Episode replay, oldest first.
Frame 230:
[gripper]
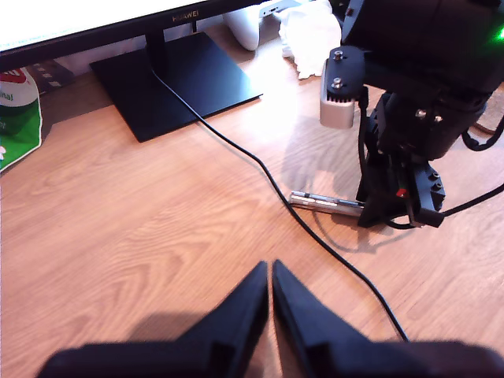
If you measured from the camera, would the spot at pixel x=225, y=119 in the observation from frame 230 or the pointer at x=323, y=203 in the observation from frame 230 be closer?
Looking at the spot at pixel x=225, y=119 in the observation from frame 230 and the pointer at x=323, y=203 in the observation from frame 230, what sits nearer the lens is the pointer at x=323, y=203 in the observation from frame 230.

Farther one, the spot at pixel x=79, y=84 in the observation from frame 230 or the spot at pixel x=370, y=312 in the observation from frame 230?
Of the spot at pixel x=79, y=84 in the observation from frame 230 and the spot at pixel x=370, y=312 in the observation from frame 230, the one sitting further away is the spot at pixel x=79, y=84 in the observation from frame 230.

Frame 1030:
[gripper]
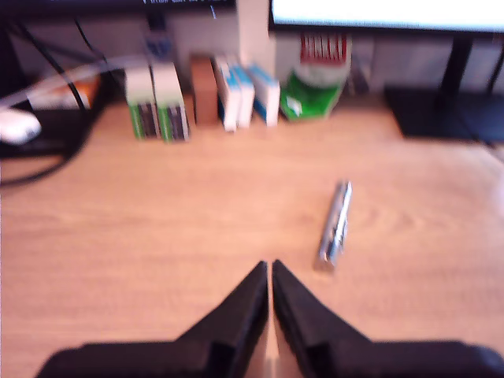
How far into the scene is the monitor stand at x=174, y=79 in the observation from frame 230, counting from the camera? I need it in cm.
Seen from the camera, the monitor stand at x=174, y=79 in the observation from frame 230 lies at a depth of 50 centimeters.

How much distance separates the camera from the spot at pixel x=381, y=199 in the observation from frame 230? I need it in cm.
From the look of it, the spot at pixel x=381, y=199 in the observation from frame 230 is 30 centimeters from the camera.

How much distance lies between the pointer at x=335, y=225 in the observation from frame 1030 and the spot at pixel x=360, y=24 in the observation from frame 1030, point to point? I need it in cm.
In the real scene, the pointer at x=335, y=225 in the observation from frame 1030 and the spot at pixel x=360, y=24 in the observation from frame 1030 are separated by 26 centimeters, point to point.

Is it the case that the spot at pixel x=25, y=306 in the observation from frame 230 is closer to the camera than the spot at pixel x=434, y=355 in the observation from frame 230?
no

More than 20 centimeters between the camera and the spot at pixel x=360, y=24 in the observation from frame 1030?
yes

